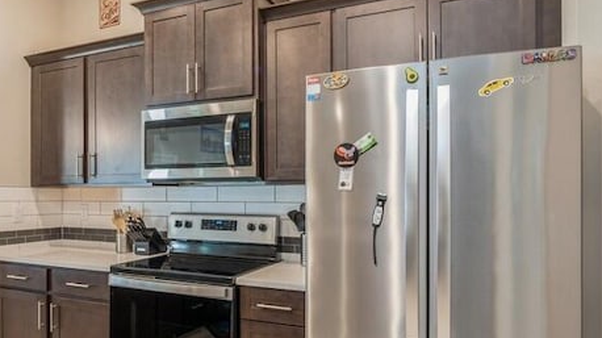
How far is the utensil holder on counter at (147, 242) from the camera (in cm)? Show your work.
Edge pixels: (128, 241), (166, 241)
True span ≈ 26.3 cm
Span in pixels = 166 − 128 = 38 px
Focal length ≈ 460 px
Depth = focal length × true span / span in pixels = 460 × 26.3 / 38 = 318.4 cm
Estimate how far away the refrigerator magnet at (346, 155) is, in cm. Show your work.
Edge pixels: (333, 155), (359, 155)
True span ≈ 10.0 cm
Span in pixels = 359 − 333 = 26 px
Depth = focal length × true span / span in pixels = 460 × 10.0 / 26 = 176.9 cm
